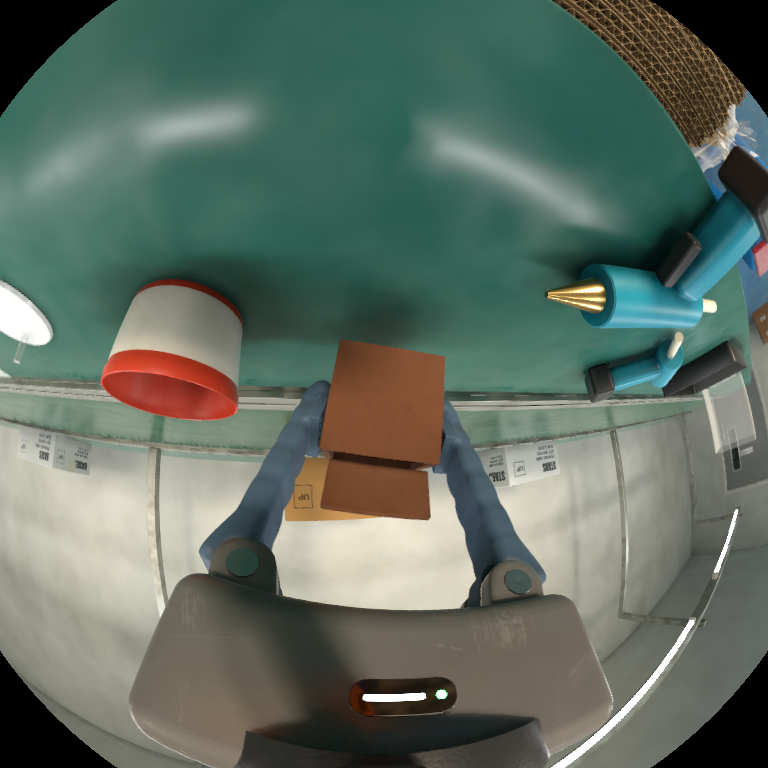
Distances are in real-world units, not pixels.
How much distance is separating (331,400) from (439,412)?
0.055 meters

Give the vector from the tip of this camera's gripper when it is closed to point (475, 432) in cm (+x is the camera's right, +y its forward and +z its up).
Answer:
(21.6, 45.3, -9.4)

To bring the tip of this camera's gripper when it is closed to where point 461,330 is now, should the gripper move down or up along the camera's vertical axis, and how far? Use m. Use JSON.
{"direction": "up", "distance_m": 0.058}

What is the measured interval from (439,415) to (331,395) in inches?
2.19

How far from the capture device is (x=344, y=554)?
1.099m

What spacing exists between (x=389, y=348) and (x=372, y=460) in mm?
75

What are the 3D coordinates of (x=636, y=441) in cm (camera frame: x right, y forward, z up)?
(248.0, 194.3, -56.5)

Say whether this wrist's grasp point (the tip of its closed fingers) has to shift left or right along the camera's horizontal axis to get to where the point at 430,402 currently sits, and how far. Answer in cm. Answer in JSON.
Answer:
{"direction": "right", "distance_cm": 2.7}

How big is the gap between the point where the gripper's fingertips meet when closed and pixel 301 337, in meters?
0.078

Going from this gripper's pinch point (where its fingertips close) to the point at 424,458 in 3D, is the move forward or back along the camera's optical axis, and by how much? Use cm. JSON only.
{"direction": "back", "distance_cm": 4.3}

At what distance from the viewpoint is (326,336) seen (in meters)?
0.193

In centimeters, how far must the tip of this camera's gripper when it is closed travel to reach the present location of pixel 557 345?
18.0

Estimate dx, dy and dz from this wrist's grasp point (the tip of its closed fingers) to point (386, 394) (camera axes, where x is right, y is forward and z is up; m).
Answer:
(0.004, -0.033, 0.014)

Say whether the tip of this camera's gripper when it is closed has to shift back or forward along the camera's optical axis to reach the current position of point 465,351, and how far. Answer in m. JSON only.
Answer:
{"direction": "forward", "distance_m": 0.055}

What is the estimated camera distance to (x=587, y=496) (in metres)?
1.553

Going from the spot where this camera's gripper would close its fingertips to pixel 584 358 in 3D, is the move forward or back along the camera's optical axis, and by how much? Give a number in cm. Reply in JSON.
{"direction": "forward", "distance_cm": 8.3}

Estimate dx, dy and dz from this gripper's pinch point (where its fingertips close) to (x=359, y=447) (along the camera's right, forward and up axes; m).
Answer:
(-0.009, -0.045, -0.011)

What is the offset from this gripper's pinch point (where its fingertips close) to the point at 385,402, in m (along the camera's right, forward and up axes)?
(0.003, -0.035, 0.010)

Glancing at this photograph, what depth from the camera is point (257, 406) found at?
11.56 inches

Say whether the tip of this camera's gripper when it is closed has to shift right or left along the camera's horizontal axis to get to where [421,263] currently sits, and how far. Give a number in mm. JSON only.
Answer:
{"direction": "right", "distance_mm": 22}
